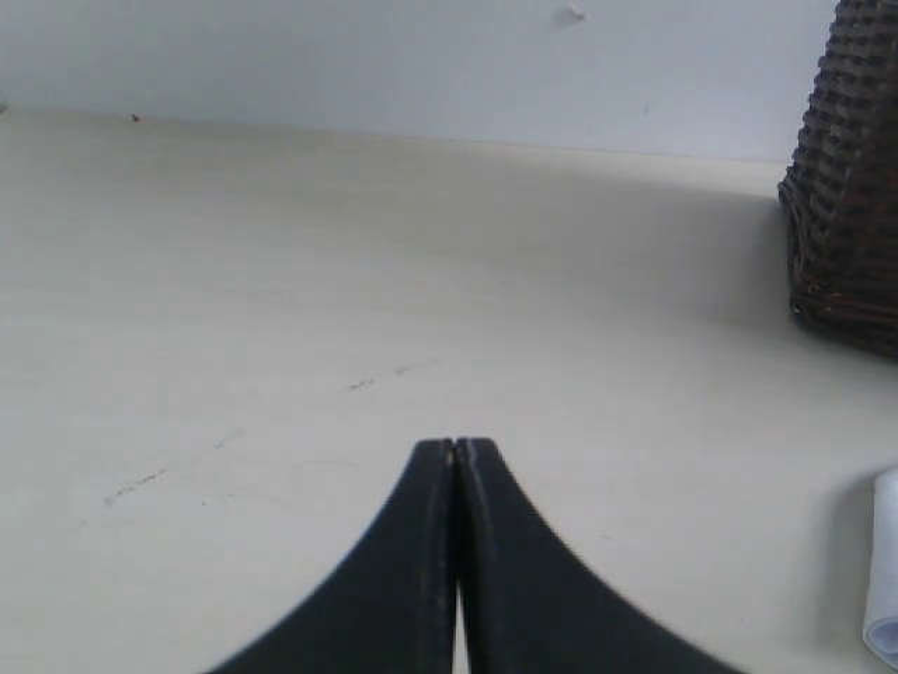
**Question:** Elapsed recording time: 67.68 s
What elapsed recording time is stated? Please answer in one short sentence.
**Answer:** The stated elapsed recording time is 67.68 s.

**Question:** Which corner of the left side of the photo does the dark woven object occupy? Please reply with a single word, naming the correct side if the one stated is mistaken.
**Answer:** Right

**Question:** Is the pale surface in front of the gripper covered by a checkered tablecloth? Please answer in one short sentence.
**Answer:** No, the pale surface is not covered by a checkered tablecloth.

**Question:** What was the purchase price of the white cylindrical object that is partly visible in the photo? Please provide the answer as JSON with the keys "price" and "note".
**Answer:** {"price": null, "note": "The price cannot be determined from the photo."}

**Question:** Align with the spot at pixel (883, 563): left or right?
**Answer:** Right

